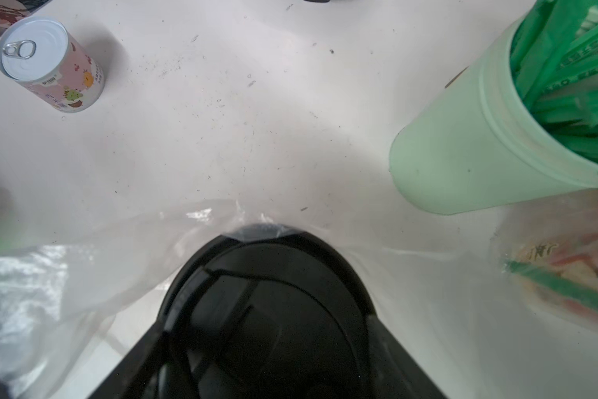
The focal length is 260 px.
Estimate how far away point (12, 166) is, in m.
0.31
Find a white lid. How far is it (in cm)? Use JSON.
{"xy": [40, 30], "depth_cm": 27.8}
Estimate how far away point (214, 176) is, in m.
0.30
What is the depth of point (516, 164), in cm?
16.2
